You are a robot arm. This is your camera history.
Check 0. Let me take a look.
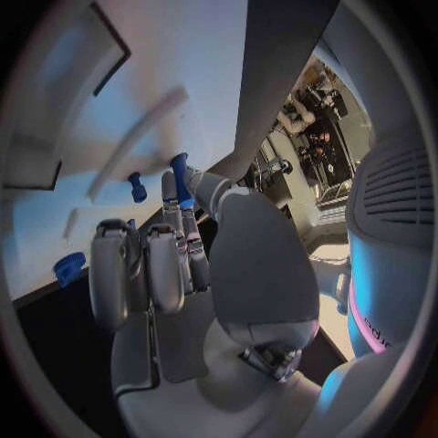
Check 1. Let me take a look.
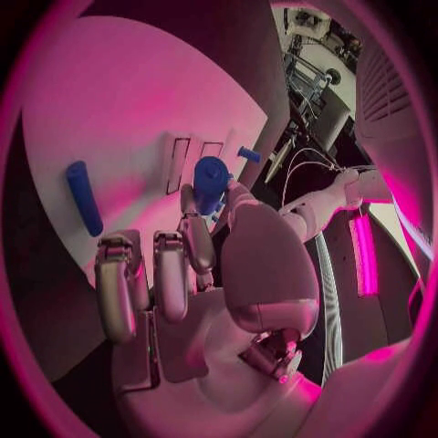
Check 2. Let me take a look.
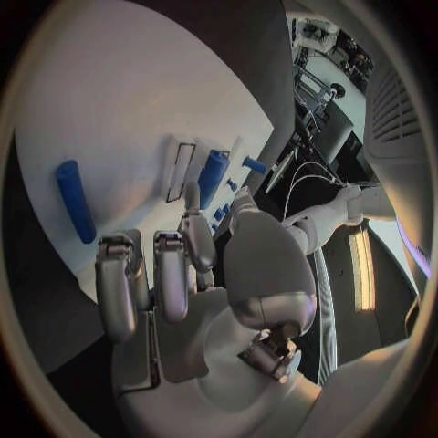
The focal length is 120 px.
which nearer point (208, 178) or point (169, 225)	point (208, 178)
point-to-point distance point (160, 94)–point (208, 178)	0.08 meters
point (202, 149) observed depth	0.11 meters
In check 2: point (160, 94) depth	0.06 meters
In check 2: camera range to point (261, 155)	0.33 meters
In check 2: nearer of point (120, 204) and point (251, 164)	point (120, 204)
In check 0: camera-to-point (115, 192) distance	0.10 meters
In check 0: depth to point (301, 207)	2.70 meters
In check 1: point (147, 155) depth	0.10 meters
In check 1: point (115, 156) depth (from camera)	0.07 meters
